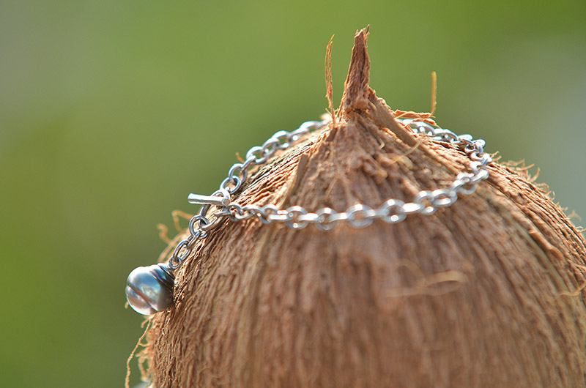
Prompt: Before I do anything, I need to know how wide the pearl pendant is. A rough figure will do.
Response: 1 cm.

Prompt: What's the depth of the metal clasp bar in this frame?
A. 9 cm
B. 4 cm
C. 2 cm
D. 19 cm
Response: D.

